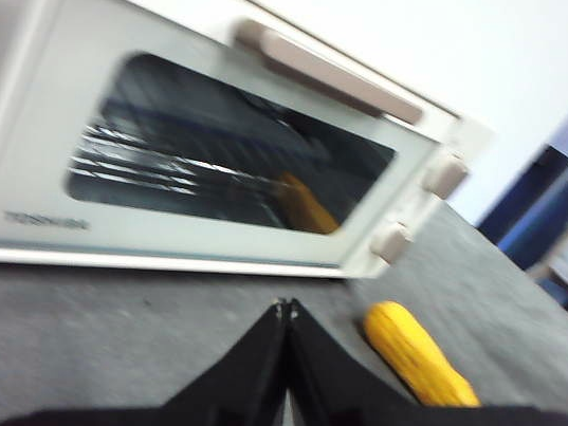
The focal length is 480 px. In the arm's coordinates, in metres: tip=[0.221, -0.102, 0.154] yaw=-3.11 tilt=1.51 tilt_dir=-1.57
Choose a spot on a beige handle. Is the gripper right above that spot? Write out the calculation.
Beige handle: at (286, 56)
Spot straight below the gripper: below the picture
Gap right in the picture: about -0.029 m
Gap up in the picture: about 0.127 m
Picture right, in the arm's axes = (cos(yaw), sin(yaw)) = (cos(-3.11), sin(-3.11)) = (-1.000, -0.032)
Picture up, in the arm's axes = (-sin(yaw), cos(yaw)) = (0.032, -1.000)
Move = gap right * picture right + gap up * picture up = -0.029 * (-1.000, -0.032) + 0.127 * (0.032, -1.000) = (0.033, -0.126) m
New position = tip + move = (0.221, -0.102) + (0.033, -0.126) = (0.254, -0.228) m
Length of the move = sqrt(0.033^2 + (-0.126)^2) = 0.130 m
Lined up (within 0.02 m)? 0.130 >= 0.02, so no
